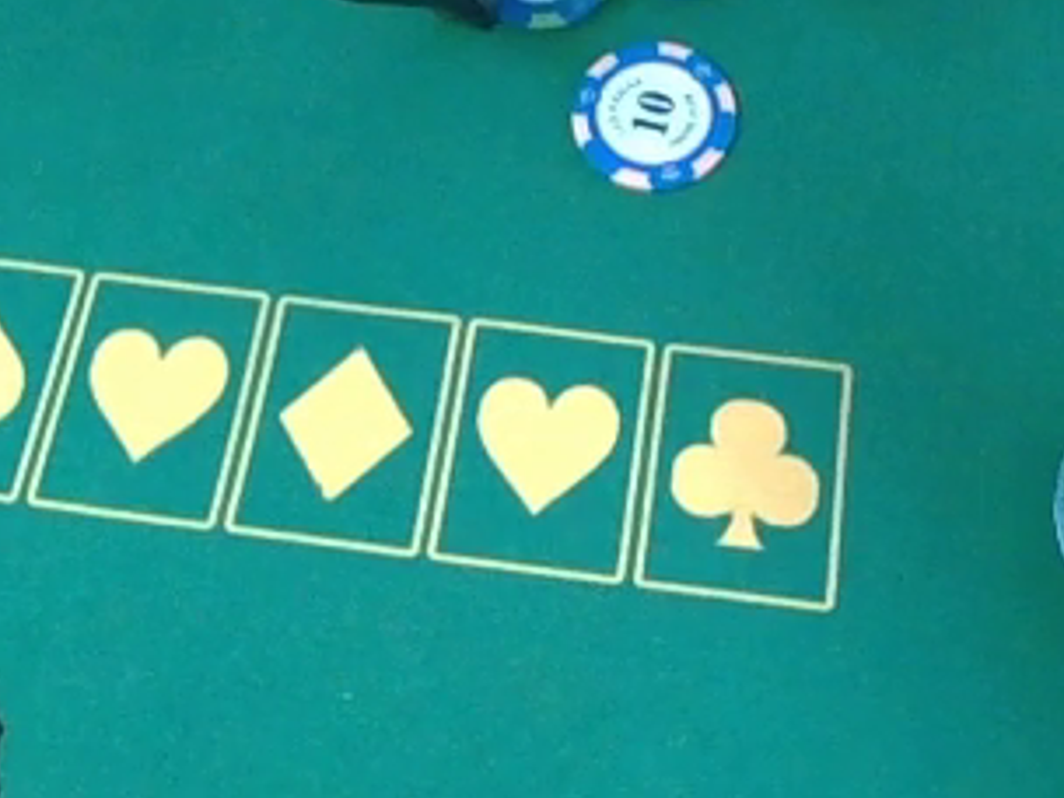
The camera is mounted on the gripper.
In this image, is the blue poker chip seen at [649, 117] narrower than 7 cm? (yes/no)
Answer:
yes
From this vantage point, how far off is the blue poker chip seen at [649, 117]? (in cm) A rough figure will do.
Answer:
34 cm
